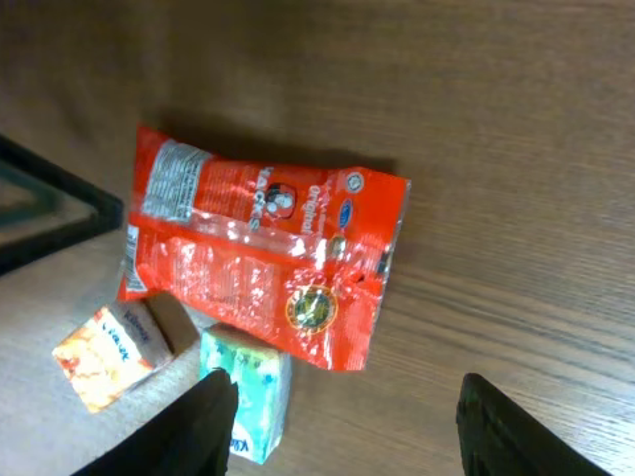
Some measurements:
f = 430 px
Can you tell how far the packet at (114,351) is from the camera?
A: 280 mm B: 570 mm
A
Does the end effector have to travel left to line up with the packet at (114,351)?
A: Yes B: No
A
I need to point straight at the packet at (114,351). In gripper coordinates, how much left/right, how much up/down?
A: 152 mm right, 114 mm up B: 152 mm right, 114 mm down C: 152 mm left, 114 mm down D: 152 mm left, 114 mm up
C
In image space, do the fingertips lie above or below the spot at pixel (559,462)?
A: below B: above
B
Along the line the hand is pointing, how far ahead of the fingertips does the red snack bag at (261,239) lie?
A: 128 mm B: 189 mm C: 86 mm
A
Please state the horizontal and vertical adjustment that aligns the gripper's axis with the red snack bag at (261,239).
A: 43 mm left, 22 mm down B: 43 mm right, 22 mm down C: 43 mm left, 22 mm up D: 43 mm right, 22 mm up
A
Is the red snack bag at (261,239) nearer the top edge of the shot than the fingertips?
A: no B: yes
B
